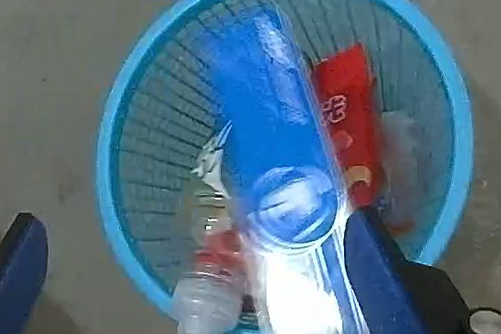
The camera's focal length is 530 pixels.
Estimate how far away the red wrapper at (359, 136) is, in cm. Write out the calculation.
Real size: about 10.6 cm
Edges: (336, 53), (377, 199)
Size in the image = sqrt((377 - 336)^2 + (199 - 53)^2) = 152 px
Depth = focal length * real size / size in the image = 530 * 10.6 / 152 = 37.0 cm
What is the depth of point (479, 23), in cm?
46.3
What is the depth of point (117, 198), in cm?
35.7
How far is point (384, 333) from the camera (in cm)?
8.5
